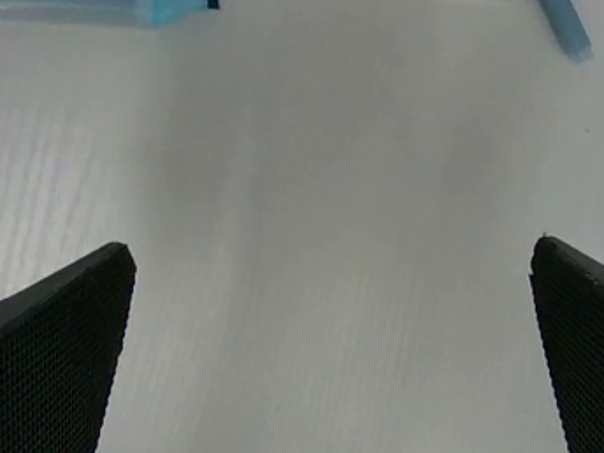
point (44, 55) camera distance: 258 mm
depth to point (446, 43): 285 mm
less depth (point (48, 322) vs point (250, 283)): Point (48, 322)
